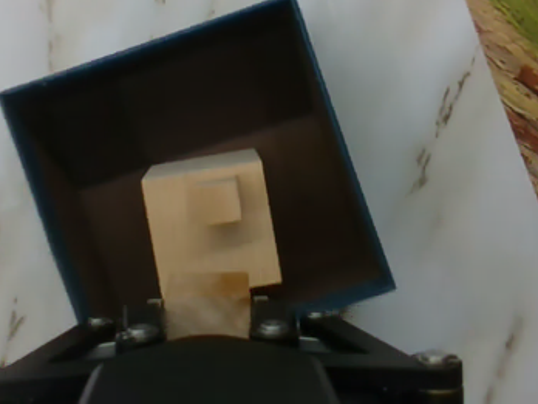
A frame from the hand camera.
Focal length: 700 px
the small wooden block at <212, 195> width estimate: 24 mm
